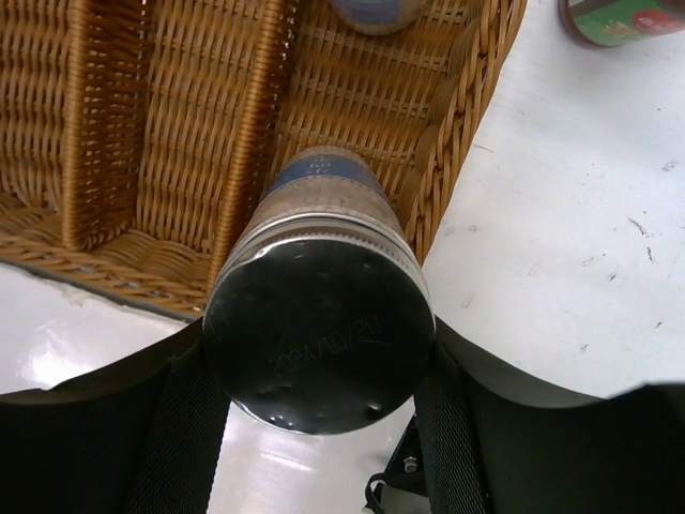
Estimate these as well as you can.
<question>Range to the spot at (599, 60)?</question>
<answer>About 23.2 centimetres.</answer>
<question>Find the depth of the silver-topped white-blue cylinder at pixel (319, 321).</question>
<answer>About 10.2 centimetres.</answer>
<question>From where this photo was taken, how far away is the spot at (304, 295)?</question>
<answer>About 10.0 centimetres.</answer>
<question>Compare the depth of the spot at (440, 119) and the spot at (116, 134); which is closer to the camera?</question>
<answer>The spot at (440, 119).</answer>
